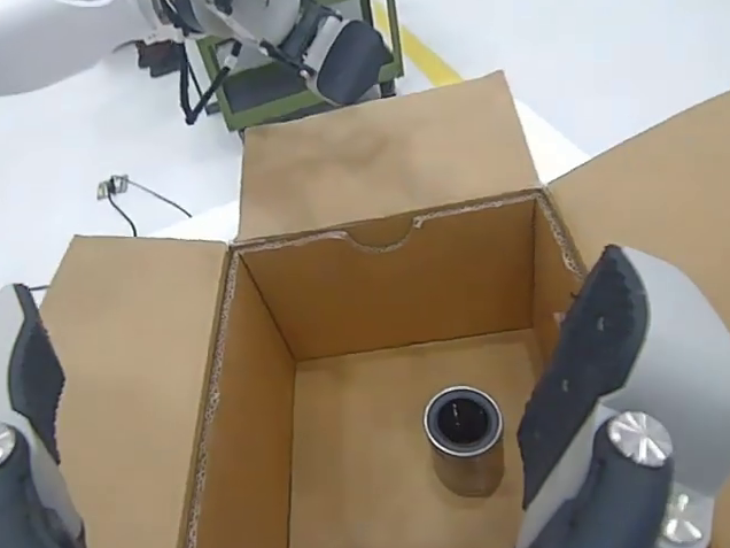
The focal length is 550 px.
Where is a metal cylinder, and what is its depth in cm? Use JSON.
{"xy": [460, 419], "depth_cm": 38.4}
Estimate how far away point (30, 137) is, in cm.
255.9
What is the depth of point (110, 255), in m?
0.41
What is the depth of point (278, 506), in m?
0.40
